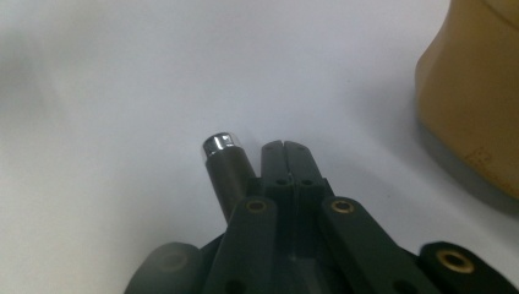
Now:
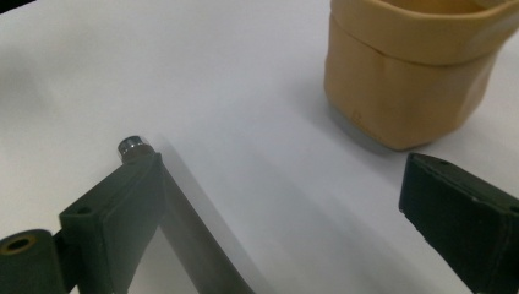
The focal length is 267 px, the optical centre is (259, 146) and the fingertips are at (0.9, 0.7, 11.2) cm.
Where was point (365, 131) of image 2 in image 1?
[488, 178]
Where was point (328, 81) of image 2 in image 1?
[429, 96]
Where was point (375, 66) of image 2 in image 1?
out of view
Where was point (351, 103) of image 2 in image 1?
[475, 138]
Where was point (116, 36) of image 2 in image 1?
[131, 16]
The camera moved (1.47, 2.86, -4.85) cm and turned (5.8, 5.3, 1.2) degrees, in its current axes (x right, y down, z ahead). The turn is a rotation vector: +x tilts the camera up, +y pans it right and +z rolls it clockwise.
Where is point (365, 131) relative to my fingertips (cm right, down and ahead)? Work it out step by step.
In image 1: (488, 178)
Lens distortion: small
Without the rotation = (488, 178) rotated by (-5.8, -5.3, -1.2) degrees = (452, 198)
Disparity in x = 452 − 365 = 87 px
Pixels from centre = 452 − 259 = 193 px
Depth = (focal length × move right − pixels from centre × move ahead) ÷ disparity = (267 × 1.47 − 193 × (-4.85)) ÷ 87 = (392.49 − (-936.05)) ÷ 87 = 1328.54 ÷ 87 = 15.3 cm
Right of the camera = (x − centre x) × depth ÷ focal length = (365 − 259) × 15.3 ÷ 267 = 6.1 cm
Down from the camera = (y − centre y) × depth ÷ focal length = (131 − 146) × 15.3 ÷ 267 = -0.9 cm
From the fingertips = (right, down, depth) − fingertips = (6.1, -0.9, 15.3) − (0.9, 0.7, 11.2) = (5.2, -1.6, 4.1) cm
Is that point where the fingertips would close? no
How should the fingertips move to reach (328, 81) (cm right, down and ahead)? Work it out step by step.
In image 1: (429, 96)
Lens distortion: small
Without the rotation = (429, 96) rotated by (-5.8, -5.3, -1.2) degrees = (393, 122)
Disparity in x = 393 − 328 = 65 px
Pixels from centre = 393 − 259 = 134 px
Depth = (focal length × move right − pixels from centre × move ahead) ÷ disparity = (267 × 1.47 − 134 × (-4.85)) ÷ 65 = (392.49 − (-649.9)) ÷ 65 = 1042.39 ÷ 65 = 16.0 cm
Right of the camera = (x − centre x) × depth ÷ focal length = (328 − 259) × 16.0 ÷ 267 = 4.1 cm
Down from the camera = (y − centre y) × depth ÷ focal length = (81 − 146) × 16.0 ÷ 267 = -3.9 cm
From the fingertips = (right, down, depth) − fingertips = (4.1, -3.9, 16.0) − (0.9, 0.7, 11.2) = (3.2, -4.6, 4.8) cm
Is that point where the fingertips would close? no
